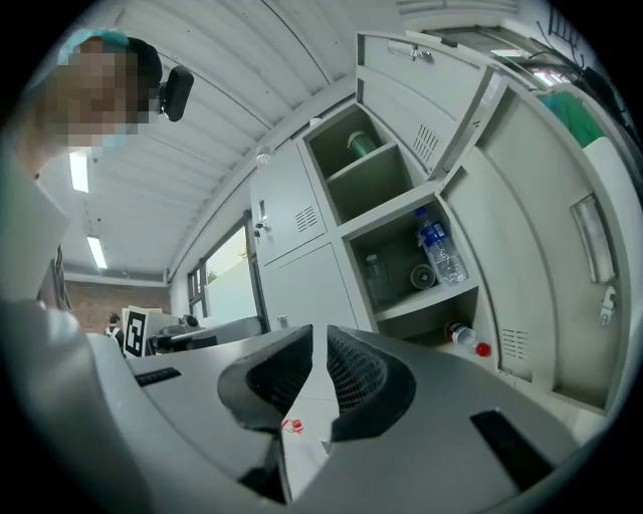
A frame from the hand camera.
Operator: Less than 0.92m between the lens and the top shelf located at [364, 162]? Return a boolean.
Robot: true
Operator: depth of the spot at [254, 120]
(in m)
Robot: approx. 1.096m
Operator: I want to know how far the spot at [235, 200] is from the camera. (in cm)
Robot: approx. 165.0cm
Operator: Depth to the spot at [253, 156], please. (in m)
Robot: approx. 1.311m
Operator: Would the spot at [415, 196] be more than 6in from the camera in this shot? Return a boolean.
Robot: true
